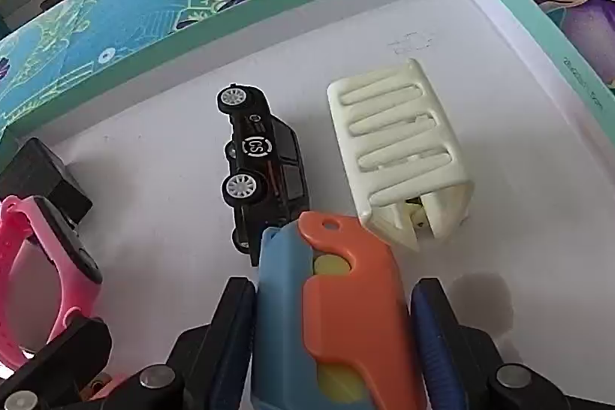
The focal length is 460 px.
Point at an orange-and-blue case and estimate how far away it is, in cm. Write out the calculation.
Location: (350, 318)
Endpoints: (255, 333), (411, 333)
Size in pixels = 411 - 255 = 156 px
Real size ~ 3.9 cm
Distance from the camera = focal length * real size / size in pixels = 460 * 3.9 / 156 = 11.5 cm
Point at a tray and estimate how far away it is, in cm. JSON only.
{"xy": [595, 281], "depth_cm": 12.8}
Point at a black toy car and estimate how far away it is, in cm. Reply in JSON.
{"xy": [266, 179], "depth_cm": 15.1}
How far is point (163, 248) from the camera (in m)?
0.185
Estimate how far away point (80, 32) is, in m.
0.319
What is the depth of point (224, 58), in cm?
24.0
